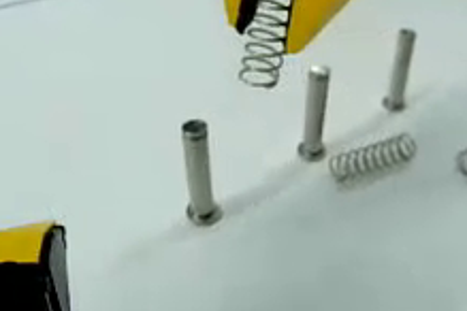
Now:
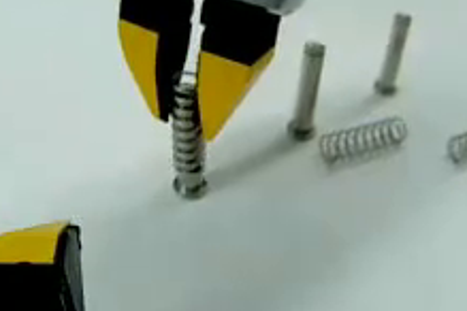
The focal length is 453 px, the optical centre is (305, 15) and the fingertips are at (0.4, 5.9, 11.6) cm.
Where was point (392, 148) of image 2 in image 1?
[402, 165]
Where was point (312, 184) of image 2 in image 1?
[323, 204]
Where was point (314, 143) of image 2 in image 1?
[324, 164]
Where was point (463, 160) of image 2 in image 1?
out of view
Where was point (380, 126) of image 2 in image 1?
[389, 144]
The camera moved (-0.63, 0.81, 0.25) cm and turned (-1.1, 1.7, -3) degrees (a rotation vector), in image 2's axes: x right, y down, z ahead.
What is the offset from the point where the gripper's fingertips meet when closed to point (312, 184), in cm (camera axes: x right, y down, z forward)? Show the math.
In image 1: (323, 204)
Lens distortion: significant, but it mostly cancels in the depth
Corrected for the turn = (323, 204) rotated by (1.1, -1.7, 3) degrees = (300, 194)
Shift in x = 300 - 312 = -12 px
Pixels from centre = 300 - 305 = -5 px
Depth = (focal length * move right - pixels from centre * move ahead) / shift = (453 * (-0.63) - (-5) * 0.25) / (-12) = (-285.39 - (-1.25)) / (-12) = -284.14 / (-12) = 23.7 cm
Right of the camera ~ 0.4 cm
Down from the camera ~ 9.3 cm
Offset = (right, down, depth) - fingertips = (0.4, 9.3, 23.7) - (0.4, 5.9, 11.6) = (0.0, 3.4, 12.1) cm
Between the fingers? no
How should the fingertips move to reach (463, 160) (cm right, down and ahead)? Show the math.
In image 1: out of view, so can't triangulate
Depth by eye ~ 25.8 cm
Right of the camera ~ 9.8 cm
Down from the camera ~ 9.0 cm
Offset = (right, down, depth) - fingertips = (9.8, 9.0, 25.8) - (0.4, 5.9, 11.6) = (9.4, 3.1, 14.2) cm
Between the fingers? no
